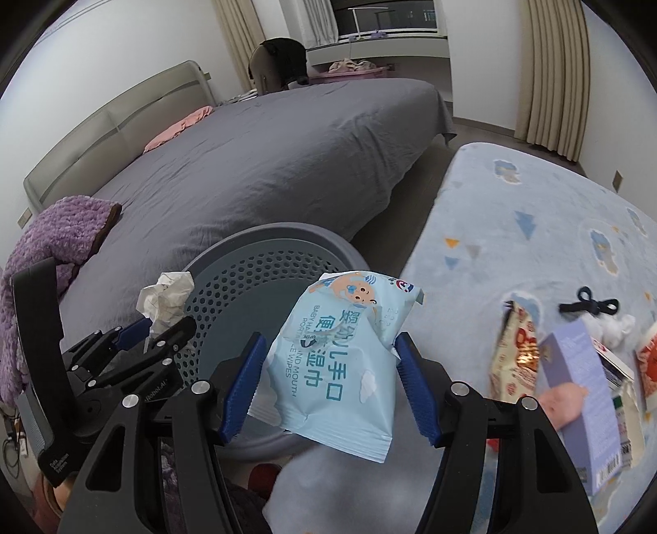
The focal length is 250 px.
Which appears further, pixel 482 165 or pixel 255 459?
pixel 482 165

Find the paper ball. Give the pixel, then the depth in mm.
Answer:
[166,297], 170 mm

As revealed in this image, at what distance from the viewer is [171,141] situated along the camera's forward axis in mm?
1209

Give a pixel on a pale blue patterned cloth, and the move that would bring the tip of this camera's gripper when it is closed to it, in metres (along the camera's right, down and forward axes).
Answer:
(534, 214), offset (0.275, -0.126, 0.121)

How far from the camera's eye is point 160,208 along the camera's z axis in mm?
424

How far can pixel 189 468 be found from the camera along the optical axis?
0.040 meters

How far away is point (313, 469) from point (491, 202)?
0.358 metres

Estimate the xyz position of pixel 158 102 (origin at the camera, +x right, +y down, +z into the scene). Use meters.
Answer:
(-1.443, -1.498, 1.339)

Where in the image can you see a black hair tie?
[589,306]

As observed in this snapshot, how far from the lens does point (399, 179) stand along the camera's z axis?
0.753 meters

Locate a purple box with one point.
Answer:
[596, 412]

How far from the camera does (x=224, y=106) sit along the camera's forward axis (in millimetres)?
1622

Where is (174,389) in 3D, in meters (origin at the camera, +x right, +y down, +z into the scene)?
(-0.093, 0.065, 0.119)

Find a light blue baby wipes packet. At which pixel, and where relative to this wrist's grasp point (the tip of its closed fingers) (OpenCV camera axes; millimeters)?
[340,362], offset (3, -5, -35)

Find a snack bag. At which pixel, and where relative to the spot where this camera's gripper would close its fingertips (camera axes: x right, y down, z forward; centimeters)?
(515, 349), offset (14.0, 1.6, 2.0)

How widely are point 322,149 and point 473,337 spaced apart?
45.6 centimetres

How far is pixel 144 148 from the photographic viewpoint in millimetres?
1447

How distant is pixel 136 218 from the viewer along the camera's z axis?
17.71 inches

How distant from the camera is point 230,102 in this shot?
69.36 inches

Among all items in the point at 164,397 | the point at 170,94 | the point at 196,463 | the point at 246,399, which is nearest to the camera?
the point at 196,463

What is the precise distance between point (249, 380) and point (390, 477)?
0.428 ft

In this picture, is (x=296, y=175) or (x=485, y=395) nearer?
(x=485, y=395)
